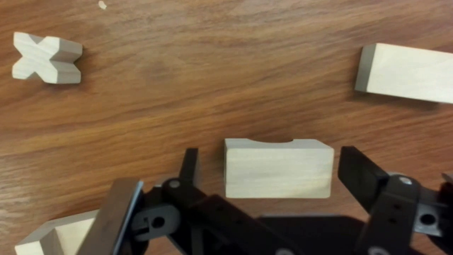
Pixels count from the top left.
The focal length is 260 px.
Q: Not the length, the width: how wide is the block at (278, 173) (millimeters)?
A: 33 mm.
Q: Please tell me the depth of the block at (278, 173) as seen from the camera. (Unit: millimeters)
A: 154 mm.
